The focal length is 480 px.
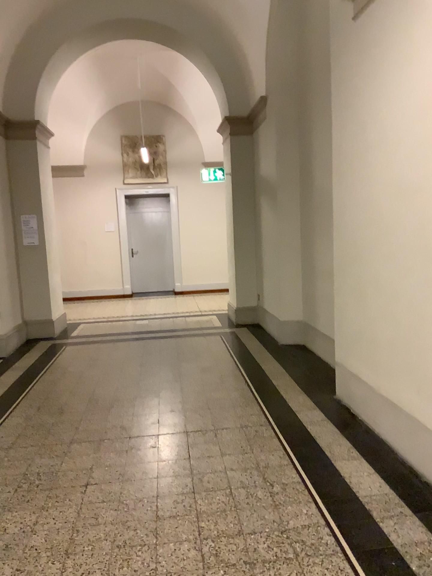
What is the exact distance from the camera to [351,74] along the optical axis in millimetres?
3387

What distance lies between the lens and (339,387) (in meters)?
3.82

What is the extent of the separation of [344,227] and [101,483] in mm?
2453

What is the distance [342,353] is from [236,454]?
4.43 ft

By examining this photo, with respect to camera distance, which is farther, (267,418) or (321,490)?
(267,418)

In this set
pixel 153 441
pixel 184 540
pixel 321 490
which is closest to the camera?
pixel 184 540

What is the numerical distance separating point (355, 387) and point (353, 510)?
138 cm

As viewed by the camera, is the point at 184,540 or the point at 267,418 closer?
the point at 184,540

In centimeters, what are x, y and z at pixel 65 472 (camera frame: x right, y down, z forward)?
(-89, 113, 284)

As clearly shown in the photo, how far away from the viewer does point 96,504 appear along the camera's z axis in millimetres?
2498

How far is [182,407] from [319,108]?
3148mm

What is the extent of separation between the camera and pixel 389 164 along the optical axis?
2865mm

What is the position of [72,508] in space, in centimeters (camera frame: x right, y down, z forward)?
(-74, 117, 247)

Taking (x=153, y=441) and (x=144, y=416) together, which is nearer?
(x=153, y=441)

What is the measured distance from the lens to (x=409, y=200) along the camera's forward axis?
2.63 m

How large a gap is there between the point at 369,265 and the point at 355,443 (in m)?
1.17

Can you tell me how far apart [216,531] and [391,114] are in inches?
96.0

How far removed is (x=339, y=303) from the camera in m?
3.80

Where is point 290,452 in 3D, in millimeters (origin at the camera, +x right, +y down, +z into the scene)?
(466, 1058, 2975)

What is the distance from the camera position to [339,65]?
3.65 meters

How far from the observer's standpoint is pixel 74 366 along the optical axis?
499 centimetres

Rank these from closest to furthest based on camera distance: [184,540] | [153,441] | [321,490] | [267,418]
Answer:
1. [184,540]
2. [321,490]
3. [153,441]
4. [267,418]

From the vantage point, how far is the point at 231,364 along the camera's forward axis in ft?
16.1
